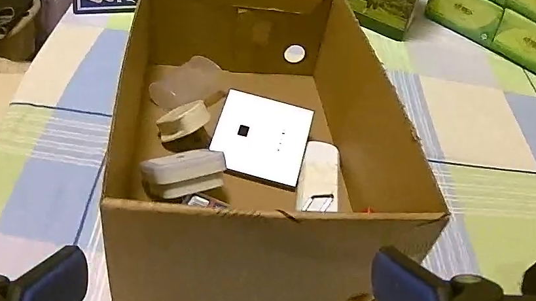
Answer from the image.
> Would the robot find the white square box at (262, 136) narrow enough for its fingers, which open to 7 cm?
No
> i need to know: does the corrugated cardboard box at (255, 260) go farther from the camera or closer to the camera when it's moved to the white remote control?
farther
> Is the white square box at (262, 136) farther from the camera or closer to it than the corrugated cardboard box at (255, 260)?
farther
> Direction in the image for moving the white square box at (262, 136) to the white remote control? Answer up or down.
down
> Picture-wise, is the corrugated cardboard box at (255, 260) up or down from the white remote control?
down
